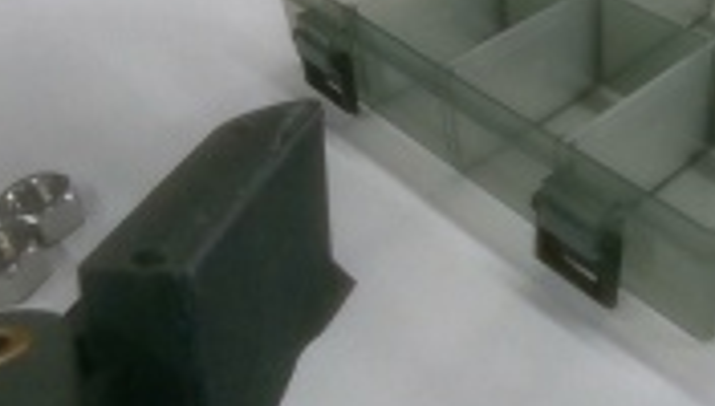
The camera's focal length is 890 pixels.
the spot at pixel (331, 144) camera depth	30.1 cm
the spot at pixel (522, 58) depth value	26.5 cm
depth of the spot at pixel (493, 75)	26.1 cm
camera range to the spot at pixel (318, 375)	23.3 cm
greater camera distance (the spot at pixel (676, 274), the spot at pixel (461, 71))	The spot at pixel (461, 71)
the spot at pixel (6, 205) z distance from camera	28.5 cm
